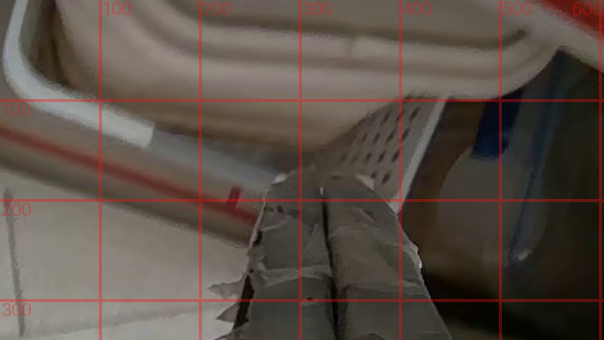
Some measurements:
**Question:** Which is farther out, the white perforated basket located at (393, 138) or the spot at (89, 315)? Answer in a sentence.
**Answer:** For the white perforated basket located at (393, 138) versus the spot at (89, 315), the deeper object is the spot at (89, 315).

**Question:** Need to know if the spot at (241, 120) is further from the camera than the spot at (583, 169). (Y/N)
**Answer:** N

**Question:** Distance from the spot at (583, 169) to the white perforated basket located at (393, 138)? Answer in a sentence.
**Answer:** In the real scene, the white perforated basket located at (393, 138) and the spot at (583, 169) are separated by 14.0 cm, point to point.

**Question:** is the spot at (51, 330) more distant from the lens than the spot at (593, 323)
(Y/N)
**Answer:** Y

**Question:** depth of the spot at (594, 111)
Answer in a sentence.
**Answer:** The range from the camera to the spot at (594, 111) is 54.5 cm.

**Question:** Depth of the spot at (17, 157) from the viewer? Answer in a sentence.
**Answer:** The distance between the camera and the spot at (17, 157) comes out to 56.9 cm.

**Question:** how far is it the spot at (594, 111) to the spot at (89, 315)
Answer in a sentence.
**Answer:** A straight line from the spot at (594, 111) to the spot at (89, 315) would be 46.1 cm long.

